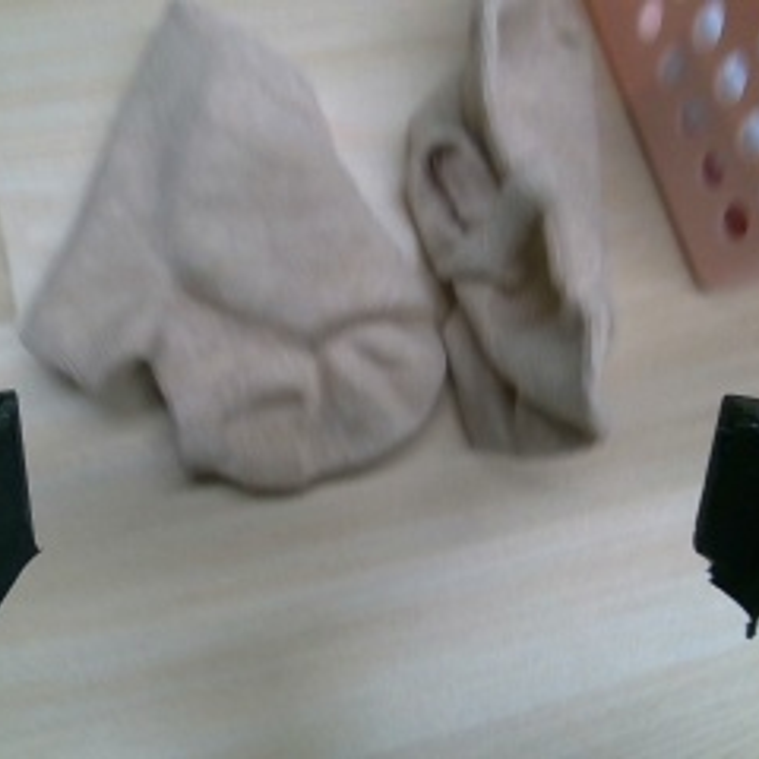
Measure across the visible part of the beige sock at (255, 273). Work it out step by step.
Physical size: about 10.6 cm
Edge pixels: (95, 180), (442, 382)
Size in the image = sqrt((442 - 95)^2 + (382 - 180)^2) = 402 px
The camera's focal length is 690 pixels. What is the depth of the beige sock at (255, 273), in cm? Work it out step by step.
Depth = focal length * physical size / size in the image = 690 * 10.6 / 402 = 18.2 cm
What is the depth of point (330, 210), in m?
0.187
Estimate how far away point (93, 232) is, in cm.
17.9
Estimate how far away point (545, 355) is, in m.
0.171
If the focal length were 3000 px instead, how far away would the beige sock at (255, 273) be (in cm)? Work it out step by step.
Depth = focal length * physical size / size in the image = 3000 * 10.6 / 402 = 79.1 cm
